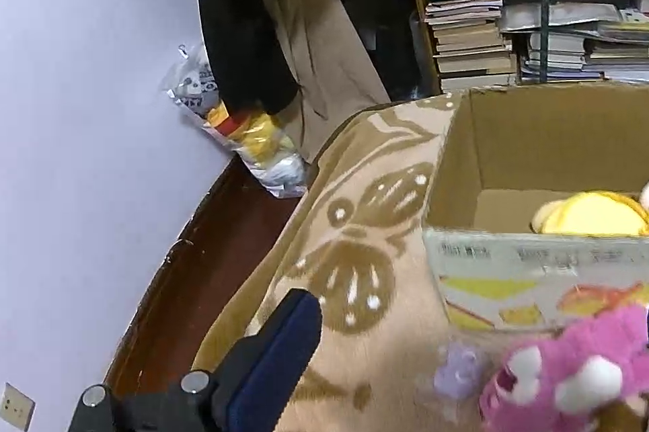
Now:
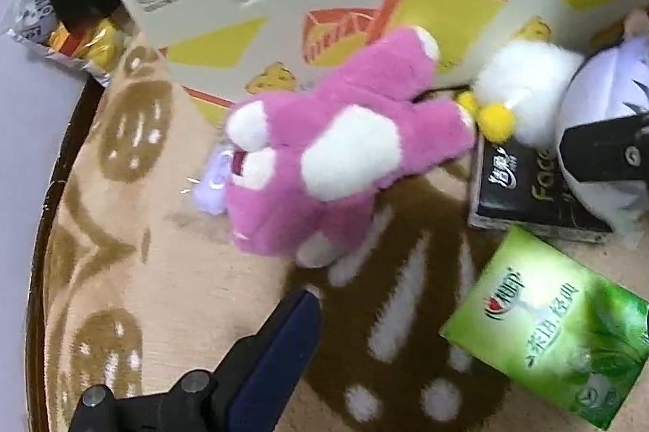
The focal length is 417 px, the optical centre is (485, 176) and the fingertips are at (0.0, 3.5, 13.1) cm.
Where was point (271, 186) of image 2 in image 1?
[531, 403]
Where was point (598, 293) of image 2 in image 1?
out of view
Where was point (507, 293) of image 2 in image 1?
out of view
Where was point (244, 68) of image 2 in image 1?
[507, 303]
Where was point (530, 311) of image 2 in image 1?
out of view
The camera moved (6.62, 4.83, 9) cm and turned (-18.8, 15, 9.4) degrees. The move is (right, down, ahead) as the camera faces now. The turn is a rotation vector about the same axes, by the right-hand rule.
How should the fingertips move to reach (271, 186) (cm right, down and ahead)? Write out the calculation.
Match in image 1: (531, 403)
Lens distortion: too large to triangulate
Estimated depth ≈ 14.7 cm
Right of the camera ≈ -8.3 cm
Down from the camera ≈ 0.4 cm
Offset = (right, down, depth) − fingertips = (-8.3, 0.4, 14.7) − (0.0, 3.5, 13.1) = (-8.3, -3.1, 1.6) cm
Between the fingers? no
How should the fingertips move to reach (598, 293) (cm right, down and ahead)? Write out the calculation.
Match in image 1: out of view, so can't triangulate
Estimated depth ≈ 14.9 cm
Right of the camera ≈ 4.3 cm
Down from the camera ≈ 4.4 cm
Offset = (right, down, depth) − fingertips = (4.3, 4.4, 14.9) − (0.0, 3.5, 13.1) = (4.3, 0.9, 1.8) cm
Between the fingers? maybe
